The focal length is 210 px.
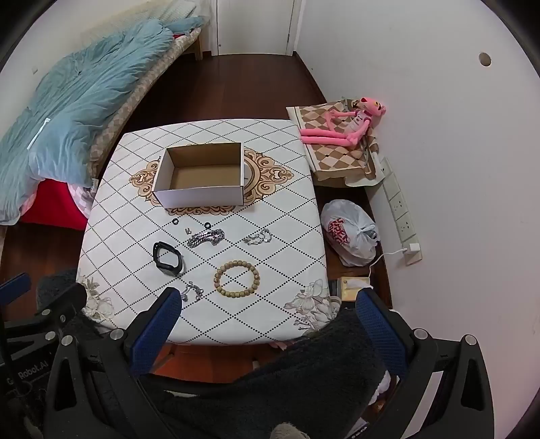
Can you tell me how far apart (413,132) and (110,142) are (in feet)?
3.690

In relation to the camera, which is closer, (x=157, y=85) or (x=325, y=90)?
(x=325, y=90)

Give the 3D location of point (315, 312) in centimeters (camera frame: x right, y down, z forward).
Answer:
(8.8, 15.5, 36.2)

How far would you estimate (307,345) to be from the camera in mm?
306

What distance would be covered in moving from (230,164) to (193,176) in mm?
93

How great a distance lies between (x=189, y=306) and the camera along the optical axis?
0.348 metres

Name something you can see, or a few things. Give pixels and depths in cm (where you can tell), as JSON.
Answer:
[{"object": "table", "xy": [287, 220], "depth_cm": 43.6}, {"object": "white plastic bag", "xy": [351, 233], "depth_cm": 73.9}, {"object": "heavy silver chain", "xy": [206, 237]}, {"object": "black smartwatch", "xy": [168, 256], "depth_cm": 38.4}, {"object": "small silver chain", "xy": [191, 291]}, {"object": "power strip", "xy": [402, 216], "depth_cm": 68.4}]

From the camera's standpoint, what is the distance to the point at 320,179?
820 mm

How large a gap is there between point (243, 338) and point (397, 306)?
68.5 cm

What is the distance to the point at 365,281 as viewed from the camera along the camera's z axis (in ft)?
2.448

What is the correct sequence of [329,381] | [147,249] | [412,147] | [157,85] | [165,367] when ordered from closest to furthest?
1. [329,381]
2. [147,249]
3. [412,147]
4. [165,367]
5. [157,85]

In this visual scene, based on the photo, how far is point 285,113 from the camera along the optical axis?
1297mm

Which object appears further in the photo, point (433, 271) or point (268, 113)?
point (268, 113)

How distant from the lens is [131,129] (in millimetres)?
1149

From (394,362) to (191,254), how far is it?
38.6cm

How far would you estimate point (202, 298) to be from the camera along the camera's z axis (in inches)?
14.07

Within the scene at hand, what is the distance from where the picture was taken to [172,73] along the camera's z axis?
1.536 meters

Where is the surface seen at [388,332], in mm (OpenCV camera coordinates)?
(51, 44, 70)
